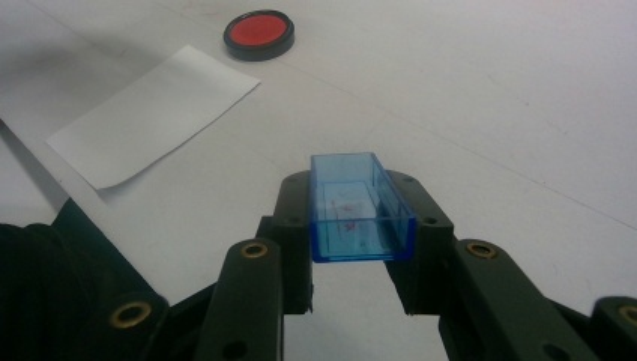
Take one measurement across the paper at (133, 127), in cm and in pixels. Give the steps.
True size ≈ 14.8 cm
Endpoints: (75, 167), (226, 66)
Size in pixels = √((226 - 75)² + (167 - 66)²) = 182 px
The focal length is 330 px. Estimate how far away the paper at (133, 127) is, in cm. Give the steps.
Distance from the camera = focal length · true size / size in pixels = 330 · 14.8 / 182 = 26.8 cm
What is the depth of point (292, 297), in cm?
7.8
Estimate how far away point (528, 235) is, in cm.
19.0
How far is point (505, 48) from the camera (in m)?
0.29
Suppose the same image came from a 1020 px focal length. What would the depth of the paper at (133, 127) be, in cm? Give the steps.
Distance from the camera = focal length · true size / size in pixels = 1020 · 14.8 / 182 = 82.9 cm
